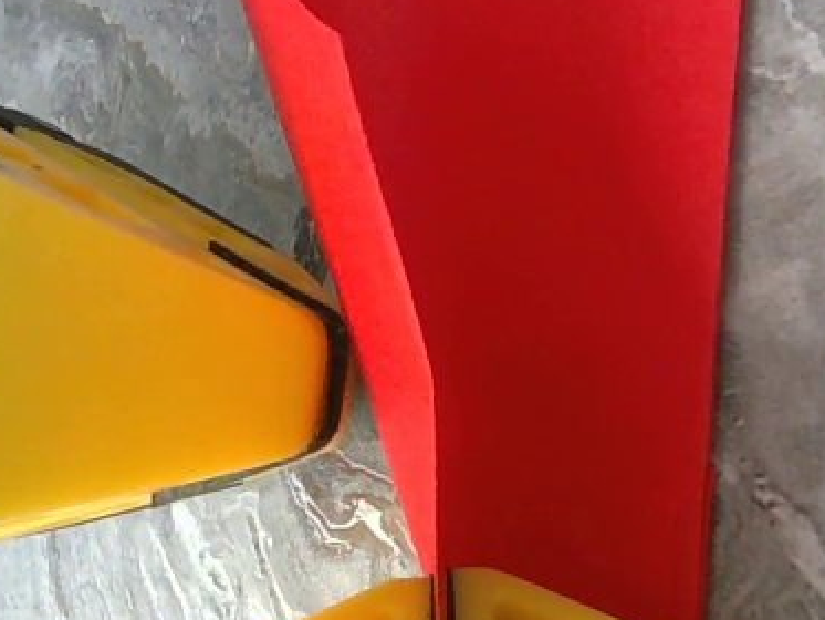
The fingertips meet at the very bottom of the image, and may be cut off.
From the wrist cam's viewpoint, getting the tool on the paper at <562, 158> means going up.
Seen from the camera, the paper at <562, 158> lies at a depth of 0.096 m.
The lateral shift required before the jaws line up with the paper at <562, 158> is 0.014 m to the right.
